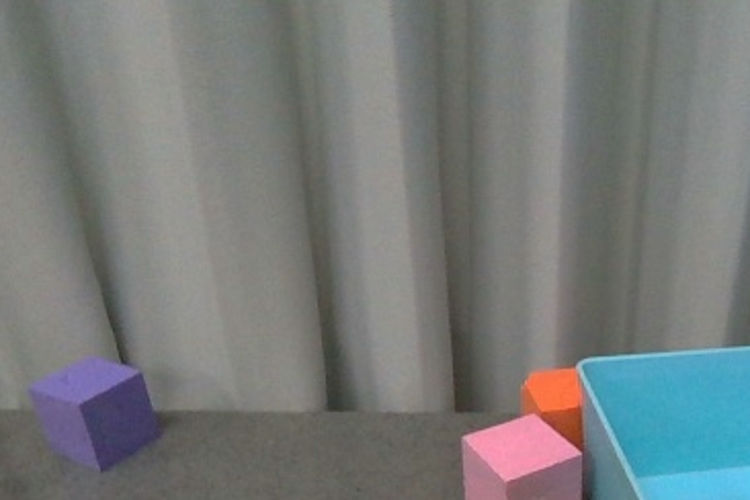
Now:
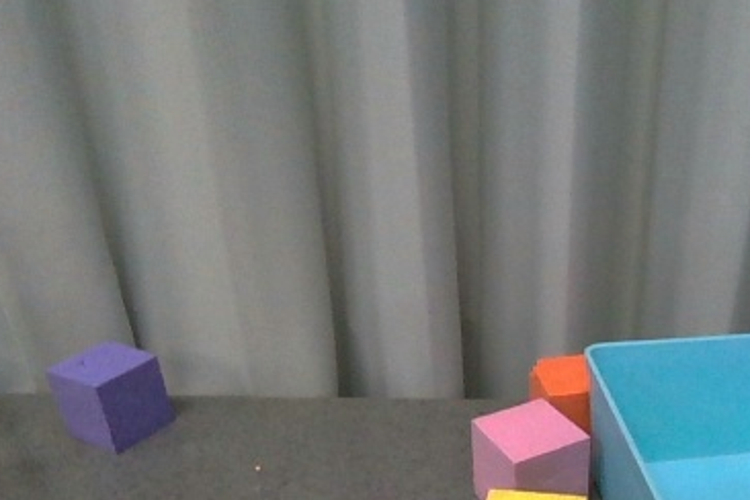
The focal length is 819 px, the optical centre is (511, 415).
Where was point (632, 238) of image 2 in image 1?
[623, 248]
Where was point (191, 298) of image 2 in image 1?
[176, 312]
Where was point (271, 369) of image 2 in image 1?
[258, 384]
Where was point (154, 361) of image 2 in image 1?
[139, 377]
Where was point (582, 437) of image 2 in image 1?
[575, 453]
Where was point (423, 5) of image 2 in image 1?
[409, 14]
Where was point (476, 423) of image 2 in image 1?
[466, 439]
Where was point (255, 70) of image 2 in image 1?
[239, 81]
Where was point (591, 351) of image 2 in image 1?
[582, 365]
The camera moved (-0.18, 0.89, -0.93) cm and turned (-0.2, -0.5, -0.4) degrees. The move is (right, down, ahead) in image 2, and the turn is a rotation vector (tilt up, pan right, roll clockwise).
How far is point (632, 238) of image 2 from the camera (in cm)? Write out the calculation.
Same point in image 1: (623, 248)
Lens distortion: small
Corrected for the turn = (623, 248) rotated by (0.2, 0.5, 0.4) degrees = (632, 246)
Disparity in y = 246 − 238 = 8 px, too small to triangulate
Depth by eye ≈ 70.3 cm
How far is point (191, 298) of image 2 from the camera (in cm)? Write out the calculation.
Same point in image 1: (176, 312)
Lens distortion: small
Corrected for the turn = (176, 312) rotated by (0.2, 0.5, 0.4) degrees = (185, 307)
Disparity in y = 307 − 298 = 9 px, too small to triangulate
Depth by eye ≈ 68.6 cm
